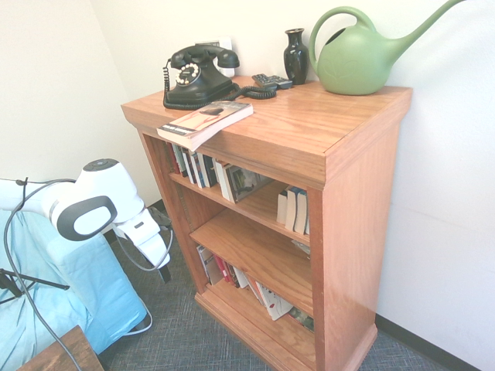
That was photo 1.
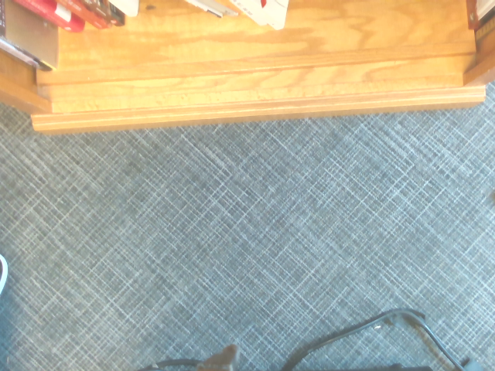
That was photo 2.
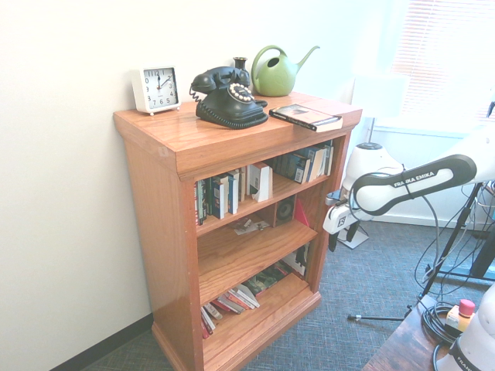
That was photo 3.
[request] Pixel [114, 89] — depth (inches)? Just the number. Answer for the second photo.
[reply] 13.5
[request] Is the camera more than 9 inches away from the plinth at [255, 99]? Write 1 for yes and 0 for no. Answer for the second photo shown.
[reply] 1
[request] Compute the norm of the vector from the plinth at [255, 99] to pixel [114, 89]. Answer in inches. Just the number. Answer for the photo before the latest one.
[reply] 4.0
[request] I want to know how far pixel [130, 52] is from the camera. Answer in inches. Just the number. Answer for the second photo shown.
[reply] 13.5
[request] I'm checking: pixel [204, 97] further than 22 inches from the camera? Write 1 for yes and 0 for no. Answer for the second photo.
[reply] 0
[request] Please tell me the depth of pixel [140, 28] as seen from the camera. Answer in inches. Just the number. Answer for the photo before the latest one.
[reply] 13.5
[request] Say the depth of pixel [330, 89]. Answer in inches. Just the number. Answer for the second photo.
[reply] 13.4
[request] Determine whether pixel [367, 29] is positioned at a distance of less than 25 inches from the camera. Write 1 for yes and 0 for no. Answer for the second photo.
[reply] 1
